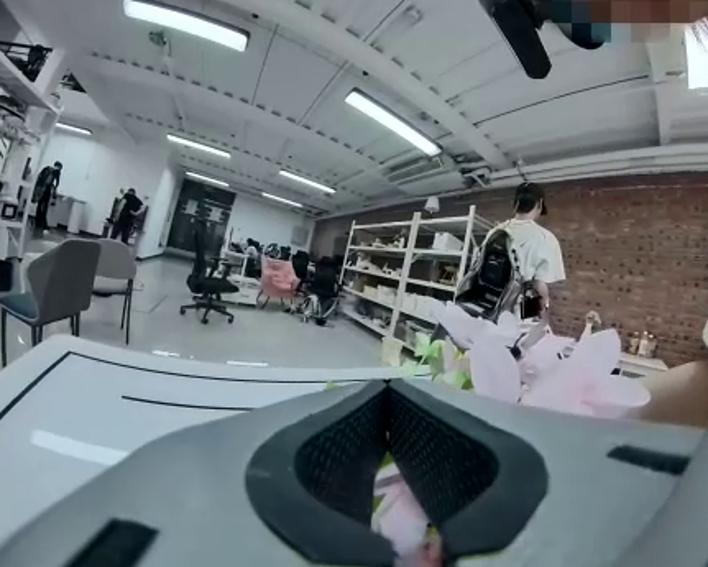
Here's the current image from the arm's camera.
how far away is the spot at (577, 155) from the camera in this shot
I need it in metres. 2.04 m.
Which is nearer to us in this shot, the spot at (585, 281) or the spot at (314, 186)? The spot at (585, 281).
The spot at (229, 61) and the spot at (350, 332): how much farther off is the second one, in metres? 1.91 m.
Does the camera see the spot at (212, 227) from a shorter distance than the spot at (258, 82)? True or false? False.
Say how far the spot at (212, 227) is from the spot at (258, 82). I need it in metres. 3.90 m.
